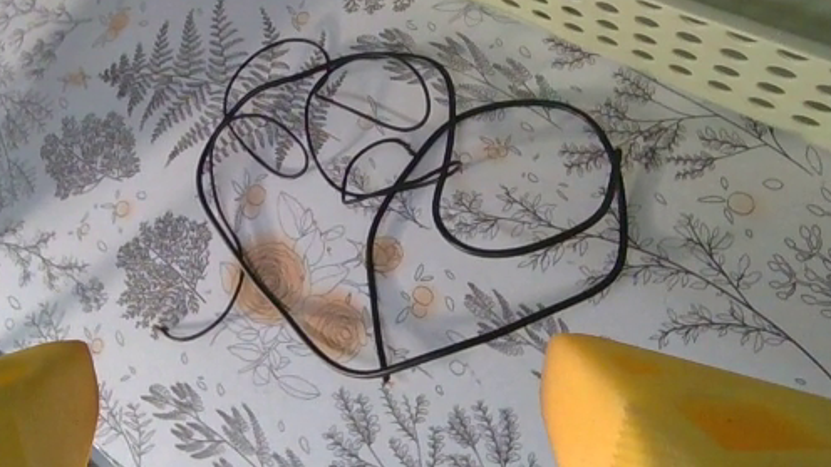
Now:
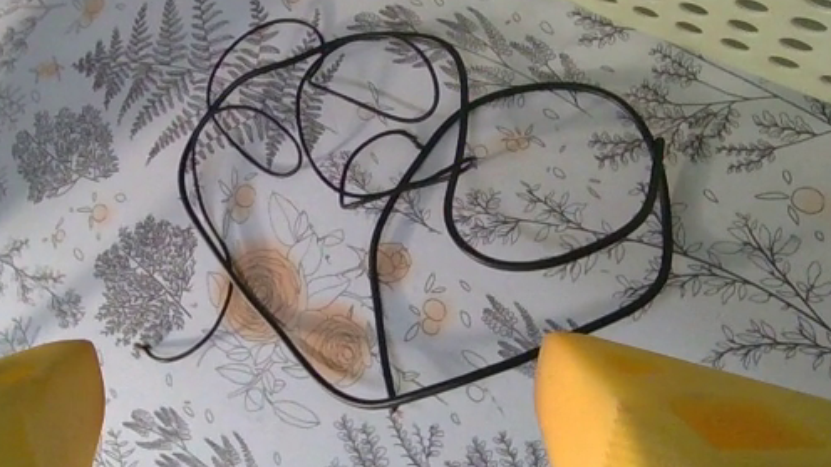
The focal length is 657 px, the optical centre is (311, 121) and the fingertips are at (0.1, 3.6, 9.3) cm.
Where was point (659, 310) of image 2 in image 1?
[615, 295]
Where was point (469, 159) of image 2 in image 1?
[456, 164]
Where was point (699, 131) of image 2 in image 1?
[652, 143]
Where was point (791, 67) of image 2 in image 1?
[726, 90]
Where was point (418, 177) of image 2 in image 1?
[411, 179]
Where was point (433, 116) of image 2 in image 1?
[424, 126]
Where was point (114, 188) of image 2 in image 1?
[136, 186]
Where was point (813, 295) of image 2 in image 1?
[743, 283]
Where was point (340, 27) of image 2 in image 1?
[344, 47]
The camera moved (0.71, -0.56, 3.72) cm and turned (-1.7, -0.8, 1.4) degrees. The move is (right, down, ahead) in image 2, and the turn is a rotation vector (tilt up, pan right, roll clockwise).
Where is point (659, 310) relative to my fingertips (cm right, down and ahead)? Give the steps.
Match in image 1: (615, 295)
Lens distortion: small
Corrected for the turn = (615, 295) rotated by (1.7, 0.8, -1.4) degrees = (628, 268)
Parallax in y = 268 - 310 = -42 px
Pixels from centre = 268 - 121 = 147 px
Depth = (focal length * move down - pixels from centre * move ahead) / parallax = (657 * (-0.56) - 147 * 3.72) / (-42) = (-367.92 - 546.84) / (-42) = -914.76 / (-42) = 21.8 cm
Right of the camera ~ 11.7 cm
Down from the camera ~ 6.3 cm
Offset = (right, down, depth) - fingertips = (11.7, 6.3, 21.8) - (0.1, 3.6, 9.3) = (11.6, 2.7, 12.5) cm
Would the fingertips close on that exact spot? no
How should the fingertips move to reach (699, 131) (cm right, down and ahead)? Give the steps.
Match in image 1: (652, 143)
Lens distortion: small
Corrected for the turn = (652, 143) rotated by (1.7, 0.8, -1.4) degrees = (664, 115)
Parallax in x = 664 - 699 = -35 px
Pixels from centre = 664 - 311 = 353 px
Depth = (focal length * move right - pixels from centre * move ahead) / parallax = (657 * 0.71 - 353 * 3.72) / (-35) = (466.47 - 1313.16) / (-35) = -846.69 / (-35) = 24.2 cm
Right of the camera ~ 14.5 cm
Down from the camera ~ 0.4 cm
Offset = (right, down, depth) - fingertips = (14.5, 0.4, 24.2) - (0.1, 3.6, 9.3) = (14.4, -3.2, 14.9) cm
Would the fingertips close on that exact spot? no
